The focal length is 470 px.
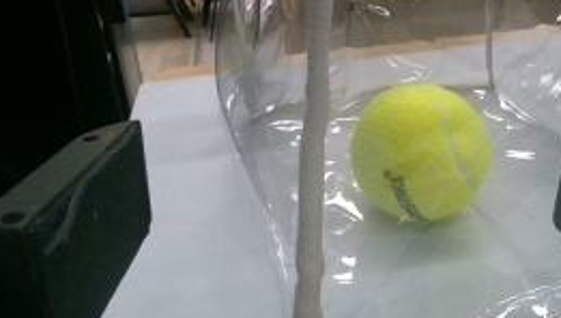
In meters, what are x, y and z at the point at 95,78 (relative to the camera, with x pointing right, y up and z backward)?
(-0.364, 0.160, -0.930)

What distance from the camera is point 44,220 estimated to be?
6.5 cm

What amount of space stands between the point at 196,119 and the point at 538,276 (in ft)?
0.88

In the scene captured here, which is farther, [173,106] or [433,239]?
[173,106]

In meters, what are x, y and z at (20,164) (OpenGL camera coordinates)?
(-0.534, -0.010, -0.984)

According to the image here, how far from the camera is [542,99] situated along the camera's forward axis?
1.165ft

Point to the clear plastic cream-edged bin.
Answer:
(310, 200)

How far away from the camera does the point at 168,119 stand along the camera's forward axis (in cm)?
38.4

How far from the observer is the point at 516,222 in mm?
233

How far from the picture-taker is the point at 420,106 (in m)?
0.22

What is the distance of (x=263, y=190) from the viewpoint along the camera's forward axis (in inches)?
10.94

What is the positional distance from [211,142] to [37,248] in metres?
0.28

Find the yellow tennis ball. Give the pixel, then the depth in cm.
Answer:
(422, 153), 21.8 cm

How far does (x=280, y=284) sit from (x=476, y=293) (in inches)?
3.35

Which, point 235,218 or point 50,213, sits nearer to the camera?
point 50,213

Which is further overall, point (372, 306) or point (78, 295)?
point (372, 306)

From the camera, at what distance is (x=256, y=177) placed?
11.46 inches

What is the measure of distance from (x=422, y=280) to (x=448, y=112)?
0.262 ft

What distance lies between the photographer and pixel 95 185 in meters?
0.08
